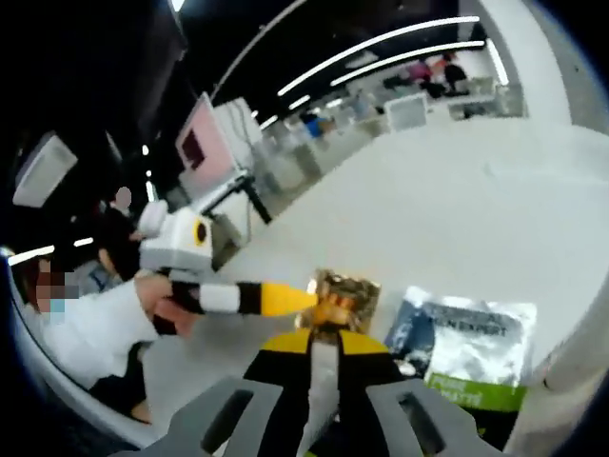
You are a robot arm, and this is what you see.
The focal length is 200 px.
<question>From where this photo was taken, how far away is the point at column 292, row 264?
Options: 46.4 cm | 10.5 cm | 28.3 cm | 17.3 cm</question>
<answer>28.3 cm</answer>
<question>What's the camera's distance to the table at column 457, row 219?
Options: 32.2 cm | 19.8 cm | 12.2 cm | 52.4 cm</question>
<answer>19.8 cm</answer>
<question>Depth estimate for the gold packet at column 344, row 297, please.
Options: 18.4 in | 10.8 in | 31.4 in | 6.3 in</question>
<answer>6.3 in</answer>
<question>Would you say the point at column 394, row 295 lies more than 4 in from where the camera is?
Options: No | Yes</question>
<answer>Yes</answer>
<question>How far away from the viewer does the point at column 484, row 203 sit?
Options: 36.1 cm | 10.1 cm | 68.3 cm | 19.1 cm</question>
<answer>19.1 cm</answer>
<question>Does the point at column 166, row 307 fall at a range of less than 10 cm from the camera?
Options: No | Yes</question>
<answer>No</answer>
